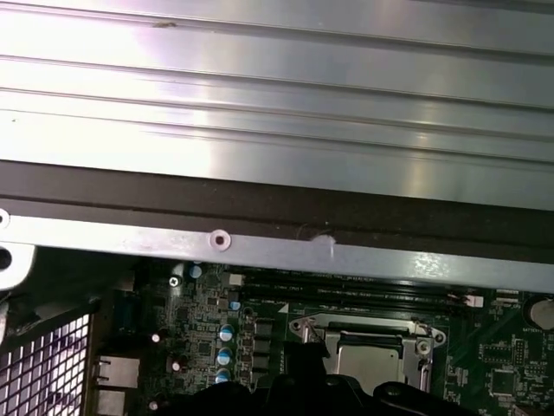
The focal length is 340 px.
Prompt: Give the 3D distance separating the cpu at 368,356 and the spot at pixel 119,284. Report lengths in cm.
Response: ~15.8 centimetres

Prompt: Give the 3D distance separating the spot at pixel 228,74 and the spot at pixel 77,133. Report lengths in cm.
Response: ~11.6 centimetres

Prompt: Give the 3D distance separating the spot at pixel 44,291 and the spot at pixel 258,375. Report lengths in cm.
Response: ~14.6 centimetres

